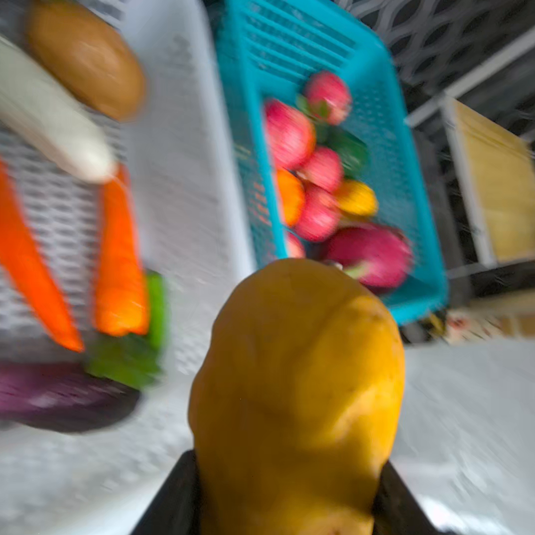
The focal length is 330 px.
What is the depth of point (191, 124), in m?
0.26
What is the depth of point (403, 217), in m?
0.45
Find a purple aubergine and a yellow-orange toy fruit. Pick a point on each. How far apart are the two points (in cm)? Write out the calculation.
Purple aubergine: pixel (44, 395), depth ~ 20.3 cm
Yellow-orange toy fruit: pixel (300, 378), depth ~ 7.4 cm
Gap in the image plane ~ 15.7 cm
Depth gap = 20.3 - 7.4 = 12.9 cm
Distance = sqrt(gap in the image plane**2 + depth gap**2) = sqrt(15.7**2 + 12.9**2) = 20.3 cm
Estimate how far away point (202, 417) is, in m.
0.09
